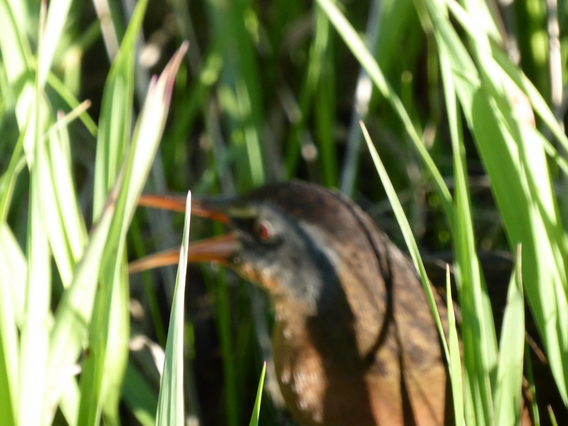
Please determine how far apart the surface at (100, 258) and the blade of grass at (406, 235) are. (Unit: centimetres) 8.5
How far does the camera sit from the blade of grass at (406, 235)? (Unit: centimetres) 31.3
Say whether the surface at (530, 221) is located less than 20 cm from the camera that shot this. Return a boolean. false
